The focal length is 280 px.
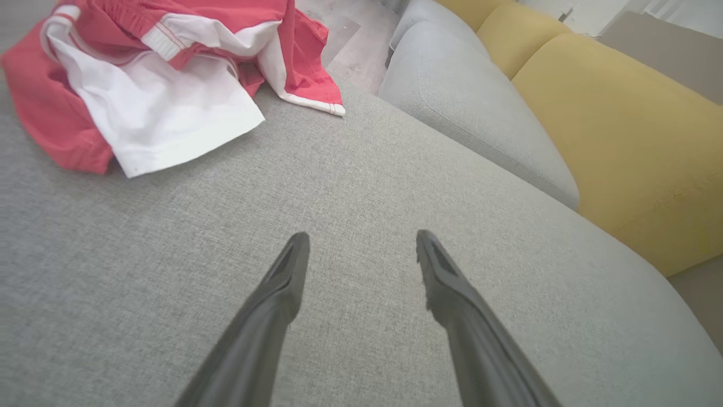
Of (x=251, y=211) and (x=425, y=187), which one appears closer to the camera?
(x=251, y=211)

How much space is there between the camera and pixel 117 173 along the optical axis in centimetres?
16.1

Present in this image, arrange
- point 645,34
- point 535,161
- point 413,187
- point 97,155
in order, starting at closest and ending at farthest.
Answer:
point 97,155 → point 413,187 → point 535,161 → point 645,34

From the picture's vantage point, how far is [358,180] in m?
0.248

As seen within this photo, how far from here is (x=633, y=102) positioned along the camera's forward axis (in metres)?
0.766

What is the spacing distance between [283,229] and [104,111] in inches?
4.72

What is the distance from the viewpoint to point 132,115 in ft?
0.513

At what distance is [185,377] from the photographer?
12.5 centimetres

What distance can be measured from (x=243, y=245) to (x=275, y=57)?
0.185 metres

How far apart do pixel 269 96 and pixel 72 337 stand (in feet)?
0.774

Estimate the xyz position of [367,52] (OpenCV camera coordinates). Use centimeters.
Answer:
(3.7, -103.4, 173.4)

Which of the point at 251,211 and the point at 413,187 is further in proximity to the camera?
the point at 413,187

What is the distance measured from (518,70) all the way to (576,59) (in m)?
0.442

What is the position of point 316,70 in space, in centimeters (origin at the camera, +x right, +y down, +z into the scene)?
(-5.6, -18.2, 34.4)

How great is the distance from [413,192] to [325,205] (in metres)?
0.100

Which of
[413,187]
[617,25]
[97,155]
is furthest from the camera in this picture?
[617,25]

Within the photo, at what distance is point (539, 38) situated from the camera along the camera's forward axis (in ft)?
4.630

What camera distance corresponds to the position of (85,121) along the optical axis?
0.477 feet

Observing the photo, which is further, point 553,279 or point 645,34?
point 645,34

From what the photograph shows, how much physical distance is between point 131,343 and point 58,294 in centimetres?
4.1

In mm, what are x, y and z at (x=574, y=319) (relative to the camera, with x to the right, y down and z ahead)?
(209, 102, 264)

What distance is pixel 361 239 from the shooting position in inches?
8.24

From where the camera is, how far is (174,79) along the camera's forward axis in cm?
19.5
